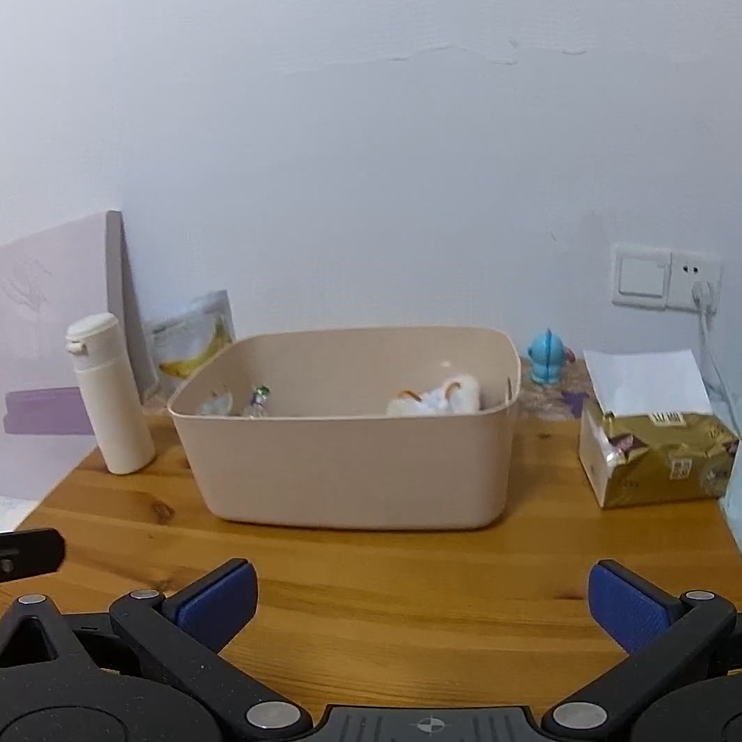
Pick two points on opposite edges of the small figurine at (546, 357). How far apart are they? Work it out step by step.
Real size ≈ 7.1 cm
Edge pixels: (543, 332), (551, 385)
Apparent size = √((551 - 543)² + (385 - 332)²) = 54 px
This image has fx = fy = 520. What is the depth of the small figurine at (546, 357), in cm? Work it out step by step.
Depth = focal length × real size / apparent size = 520 × 7.1 / 54 = 68.4 cm
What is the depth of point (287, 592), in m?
0.381
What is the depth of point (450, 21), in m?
0.535
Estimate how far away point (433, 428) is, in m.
0.368
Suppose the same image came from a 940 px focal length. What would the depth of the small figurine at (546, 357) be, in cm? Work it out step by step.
Depth = focal length × real size / apparent size = 940 × 7.1 / 54 = 123.6 cm
